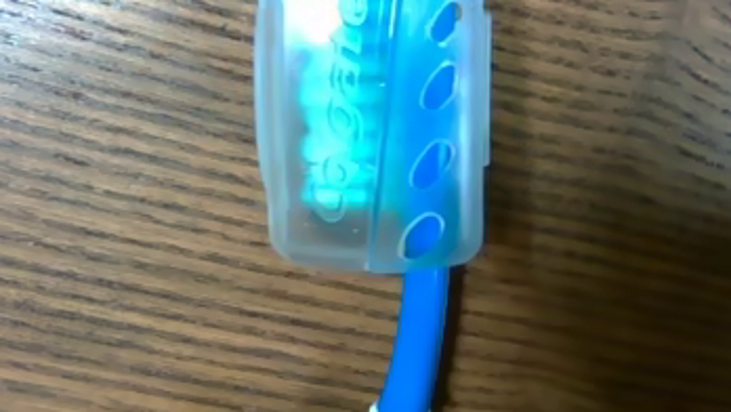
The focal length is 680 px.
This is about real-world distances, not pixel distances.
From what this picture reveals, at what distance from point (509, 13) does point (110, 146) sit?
0.05 meters

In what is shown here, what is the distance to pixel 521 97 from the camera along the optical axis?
0.285 feet

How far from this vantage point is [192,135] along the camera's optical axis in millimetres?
86

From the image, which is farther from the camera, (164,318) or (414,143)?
(164,318)

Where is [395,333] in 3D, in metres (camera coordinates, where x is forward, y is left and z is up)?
(0.085, -0.004, -0.016)

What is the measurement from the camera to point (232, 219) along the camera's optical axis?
89 millimetres

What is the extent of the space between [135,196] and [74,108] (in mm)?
13

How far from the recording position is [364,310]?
0.09 metres

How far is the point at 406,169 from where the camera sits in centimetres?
7.1

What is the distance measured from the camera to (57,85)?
0.275ft

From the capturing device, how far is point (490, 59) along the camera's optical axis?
8.5 cm

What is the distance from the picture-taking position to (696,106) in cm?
8.9

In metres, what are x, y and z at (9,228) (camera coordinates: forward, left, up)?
(0.088, 0.045, -0.003)

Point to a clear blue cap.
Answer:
[368, 85]

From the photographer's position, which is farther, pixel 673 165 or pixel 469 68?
pixel 673 165

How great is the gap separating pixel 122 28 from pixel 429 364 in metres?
0.05

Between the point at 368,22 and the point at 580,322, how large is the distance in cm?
5.3
